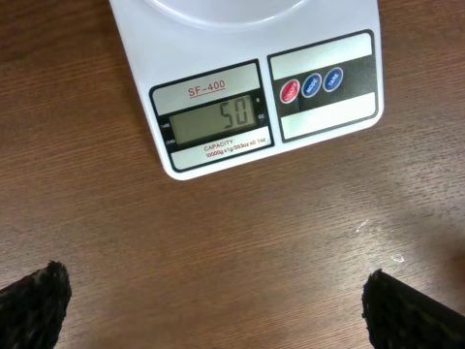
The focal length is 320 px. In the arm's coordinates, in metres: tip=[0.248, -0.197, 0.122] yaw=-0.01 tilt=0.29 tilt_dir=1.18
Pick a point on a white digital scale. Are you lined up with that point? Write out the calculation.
White digital scale: at (257, 72)
Spot straight below the gripper: (200, 189)
Error right in the picture ~ 0.033 m
Error up in the picture ~ 0.077 m
Picture right, in the arm's axes = (cos(yaw), sin(yaw)) = (cos(-0.01), sin(-0.01)) = (1.000, -0.010)
Picture up, in the arm's axes = (-sin(yaw), cos(yaw)) = (0.010, 1.000)
Move = error right * picture right + error up * picture up = 0.033 * (1.000, -0.010) + 0.077 * (0.010, 1.000) = (0.034, 0.077) m
Goal = tip + move = (0.248, -0.197) + (0.034, 0.077) = (0.282, -0.120) m
Distance to move = sqrt(0.034**2 + 0.077**2) = 0.084 m
Lined up (within 0.02 m)? 0.084 >= 0.02, so no
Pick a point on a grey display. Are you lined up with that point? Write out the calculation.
Grey display: at (218, 117)
Spot straight below the gripper: (200, 189)
Error right in the picture ~ 0.009 m
Error up in the picture ~ 0.050 m
Picture right, in the arm's axes = (cos(yaw), sin(yaw)) = (cos(-0.01), sin(-0.01)) = (1.000, -0.010)
Picture up, in the arm's axes = (-sin(yaw), cos(yaw)) = (0.010, 1.000)
Move = error right * picture right + error up * picture up = 0.009 * (1.000, -0.010) + 0.050 * (0.010, 1.000) = (0.009, 0.050) m
Goal = tip + move = (0.248, -0.197) + (0.009, 0.050) = (0.257, -0.147) m
Distance to move = sqrt(0.009**2 + 0.050**2) = 0.051 m
Lined up (within 0.02 m)? 0.051 >= 0.02, so no
